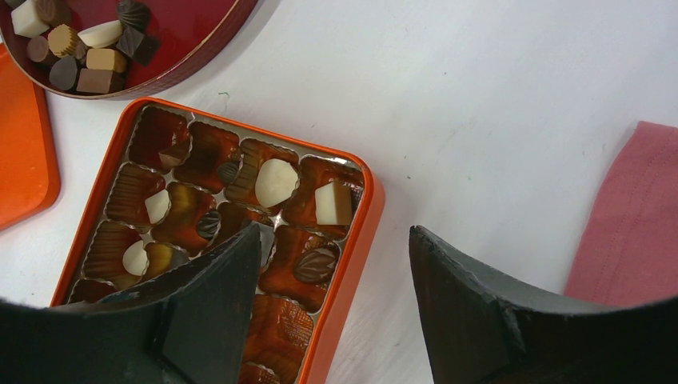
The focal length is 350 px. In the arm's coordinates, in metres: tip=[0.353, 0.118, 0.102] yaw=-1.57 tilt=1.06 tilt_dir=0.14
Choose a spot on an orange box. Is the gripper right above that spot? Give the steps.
Orange box: at (333, 314)
Spot straight below the gripper: (351, 235)
Gap right in the picture ≈ -0.013 m
Gap up in the picture ≈ -0.043 m
Picture right, in the arm's axes = (cos(yaw), sin(yaw)) = (cos(-1.57), sin(-1.57)) = (0.001, -1.000)
Picture up, in the arm's axes = (-sin(yaw), cos(yaw)) = (1.000, 0.001)
Move = gap right × picture right + gap up × picture up = -0.013 × (0.001, -1.000) + (-0.043) × (1.000, 0.001) = (-0.043, 0.013) m
Target = tip + move = (0.353, 0.118) + (-0.043, 0.013) = (0.310, 0.131) m
Distance to move = √((-0.043)² + 0.013²) = 0.045 m
Lined up (within 0.02 m)? 0.045 ≥ 0.02, so no
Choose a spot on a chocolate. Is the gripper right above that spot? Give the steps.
Chocolate: at (100, 82)
Spot straight below the gripper: (351, 235)
Gap right in the picture ≈ -0.228 m
Gap up in the picture ≈ 0.135 m
Picture right, in the arm's axes = (cos(yaw), sin(yaw)) = (cos(-1.57), sin(-1.57)) = (0.001, -1.000)
Picture up, in the arm's axes = (-sin(yaw), cos(yaw)) = (1.000, 0.001)
Move = gap right × picture right + gap up × picture up = -0.228 × (0.001, -1.000) + 0.135 × (1.000, 0.001) = (0.135, 0.228) m
Target = tip + move = (0.353, 0.118) + (0.135, 0.228) = (0.488, 0.346) m
Distance to move = √(0.135² + 0.228²) = 0.265 m
Lined up (within 0.02 m)? 0.265 ≥ 0.02, so no
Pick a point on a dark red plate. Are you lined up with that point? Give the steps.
Dark red plate: at (193, 26)
Spot straight below the gripper: (351, 235)
Gap right in the picture ≈ -0.148 m
Gap up in the picture ≈ 0.183 m
Picture right, in the arm's axes = (cos(yaw), sin(yaw)) = (cos(-1.57), sin(-1.57)) = (0.001, -1.000)
Picture up, in the arm's axes = (-sin(yaw), cos(yaw)) = (1.000, 0.001)
Move = gap right × picture right + gap up × picture up = -0.148 × (0.001, -1.000) + 0.183 × (1.000, 0.001) = (0.183, 0.148) m
Target = tip + move = (0.353, 0.118) + (0.183, 0.148) = (0.536, 0.266) m
Distance to move = √(0.183² + 0.148²) = 0.235 m
Lined up (within 0.02 m)? 0.235 ≥ 0.02, so no
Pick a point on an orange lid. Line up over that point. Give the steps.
Orange lid: at (29, 170)
Spot straight below the gripper: (351, 235)
Gap right in the picture ≈ -0.324 m
Gap up in the picture ≈ 0.067 m
Picture right, in the arm's axes = (cos(yaw), sin(yaw)) = (cos(-1.57), sin(-1.57)) = (0.001, -1.000)
Picture up, in the arm's axes = (-sin(yaw), cos(yaw)) = (1.000, 0.001)
Move = gap right × picture right + gap up × picture up = -0.324 × (0.001, -1.000) + 0.067 × (1.000, 0.001) = (0.067, 0.324) m
Target = tip + move = (0.353, 0.118) + (0.067, 0.324) = (0.420, 0.442) m
Distance to move = √(0.067² + 0.324²) = 0.331 m
Lined up already (within 0.02 m)? 0.331 ≥ 0.02, so no
